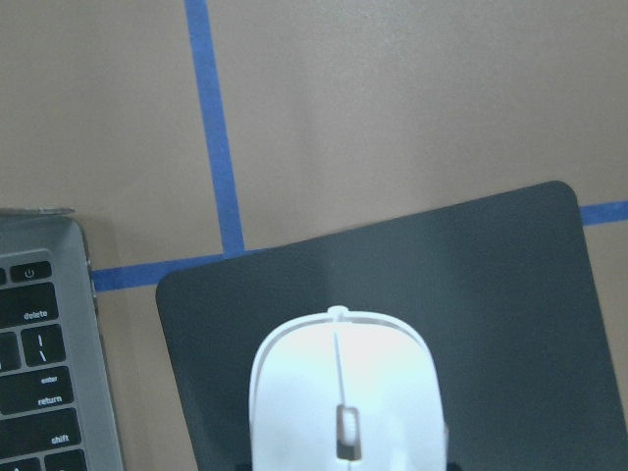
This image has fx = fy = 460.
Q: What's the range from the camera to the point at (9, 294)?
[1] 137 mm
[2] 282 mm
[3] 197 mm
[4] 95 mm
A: [3] 197 mm
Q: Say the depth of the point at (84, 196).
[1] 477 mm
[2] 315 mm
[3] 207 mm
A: [3] 207 mm
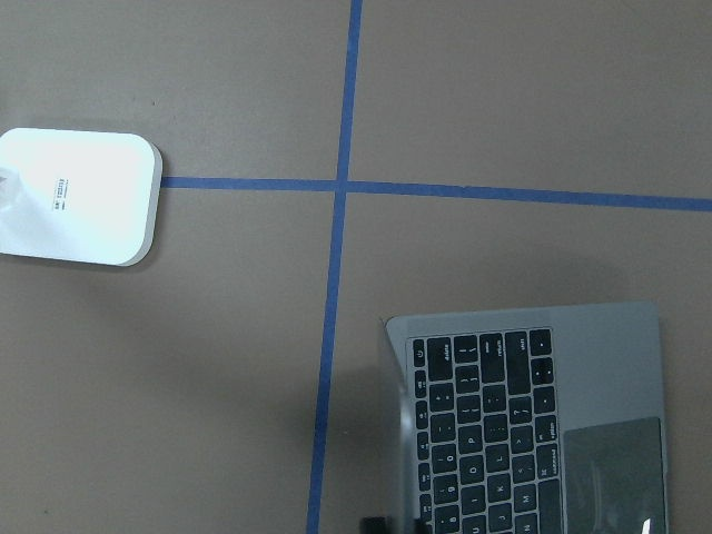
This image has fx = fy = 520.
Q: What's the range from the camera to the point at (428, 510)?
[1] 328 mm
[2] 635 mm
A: [1] 328 mm
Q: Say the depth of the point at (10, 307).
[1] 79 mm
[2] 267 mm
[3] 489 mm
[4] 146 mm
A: [3] 489 mm
